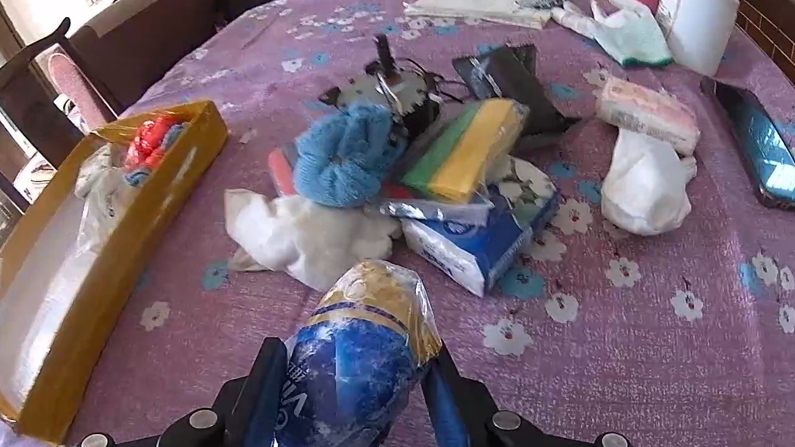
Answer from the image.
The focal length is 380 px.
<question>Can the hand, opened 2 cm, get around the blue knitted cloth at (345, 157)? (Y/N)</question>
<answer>N</answer>
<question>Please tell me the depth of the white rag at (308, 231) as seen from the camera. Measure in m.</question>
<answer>0.188</answer>
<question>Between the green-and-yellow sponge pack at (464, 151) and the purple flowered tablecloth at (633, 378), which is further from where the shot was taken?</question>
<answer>green-and-yellow sponge pack</answer>
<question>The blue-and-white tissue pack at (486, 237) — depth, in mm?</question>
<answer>166</answer>
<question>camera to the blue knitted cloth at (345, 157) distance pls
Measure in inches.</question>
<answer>6.8</answer>
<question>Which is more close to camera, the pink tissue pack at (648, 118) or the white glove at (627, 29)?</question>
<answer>pink tissue pack</answer>
